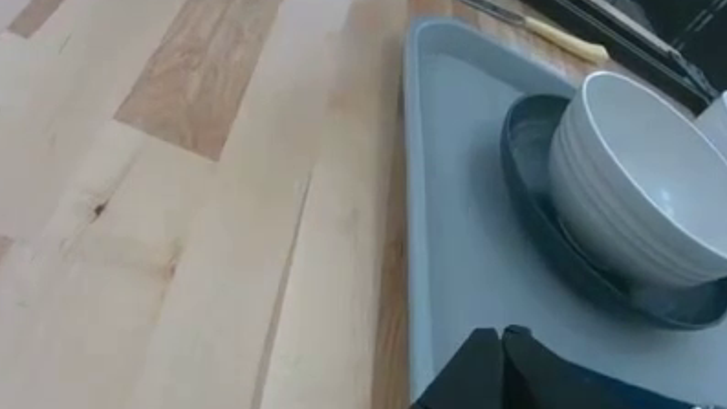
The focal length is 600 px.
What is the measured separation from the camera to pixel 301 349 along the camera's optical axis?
0.782 feet

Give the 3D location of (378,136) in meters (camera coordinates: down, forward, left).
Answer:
(-0.039, 0.354, -0.010)

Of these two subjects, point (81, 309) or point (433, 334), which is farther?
point (433, 334)

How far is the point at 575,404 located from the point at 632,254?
0.273m

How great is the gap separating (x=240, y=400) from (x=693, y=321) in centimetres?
27.6

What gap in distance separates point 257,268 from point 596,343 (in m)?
0.195

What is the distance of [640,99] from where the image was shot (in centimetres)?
39.3

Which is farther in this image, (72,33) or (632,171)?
(632,171)

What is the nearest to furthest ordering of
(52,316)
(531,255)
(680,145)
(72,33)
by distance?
1. (52,316)
2. (72,33)
3. (531,255)
4. (680,145)

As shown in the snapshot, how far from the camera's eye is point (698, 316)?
1.136ft

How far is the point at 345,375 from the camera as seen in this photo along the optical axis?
0.786 ft

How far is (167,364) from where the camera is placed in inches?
8.35

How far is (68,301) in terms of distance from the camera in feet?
0.694

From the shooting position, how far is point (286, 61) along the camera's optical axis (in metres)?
0.359

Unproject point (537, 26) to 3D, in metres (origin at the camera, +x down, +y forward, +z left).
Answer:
(-0.174, 0.578, -0.171)

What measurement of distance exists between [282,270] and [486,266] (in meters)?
0.118

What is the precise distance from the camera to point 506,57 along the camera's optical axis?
0.469 metres

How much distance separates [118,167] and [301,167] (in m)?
0.085

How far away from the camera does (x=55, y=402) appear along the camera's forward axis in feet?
0.621

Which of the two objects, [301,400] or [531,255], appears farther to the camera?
[531,255]

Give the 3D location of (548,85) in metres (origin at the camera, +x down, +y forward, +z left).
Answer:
(-0.098, 0.483, -0.153)

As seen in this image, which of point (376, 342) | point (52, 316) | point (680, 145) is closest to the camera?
point (52, 316)

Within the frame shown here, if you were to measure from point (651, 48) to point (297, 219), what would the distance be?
0.611 m
